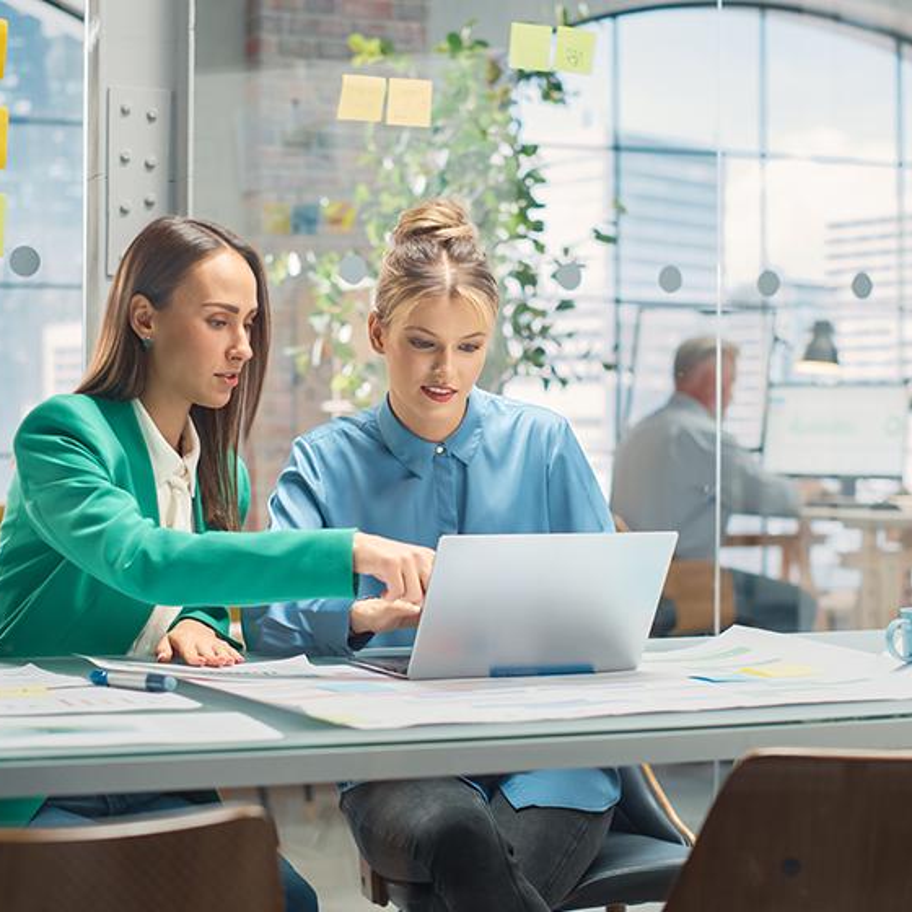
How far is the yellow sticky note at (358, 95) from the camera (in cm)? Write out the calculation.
Edge pixels: (338, 98), (385, 98)
Real size: about 11.9 cm
Size in pixels = 385 - 338 = 47 px
Focal length: about 1690 px
Distance = focal length * real size / size in pixels = 1690 * 11.9 / 47 = 427.9 cm
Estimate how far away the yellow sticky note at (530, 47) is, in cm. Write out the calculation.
Edge pixels: (530, 23), (530, 71)
Real size: about 12.6 cm
Size in pixels = 71 - 23 = 48 px
Distance = focal length * real size / size in pixels = 1690 * 12.6 / 48 = 443.6 cm
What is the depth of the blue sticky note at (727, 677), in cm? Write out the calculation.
Edge pixels: (692, 679), (755, 677)
Real size: about 7.1 cm
Size in pixels = sqrt((755 - 692)^2 + (679 - 677)^2) = 63 px
Distance = focal length * real size / size in pixels = 1690 * 7.1 / 63 = 190.5 cm
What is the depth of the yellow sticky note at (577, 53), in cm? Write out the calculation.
Edge pixels: (574, 26), (574, 73)
Real size: about 12.4 cm
Size in pixels = 73 - 26 = 47 px
Distance = focal length * real size / size in pixels = 1690 * 12.4 / 47 = 445.9 cm
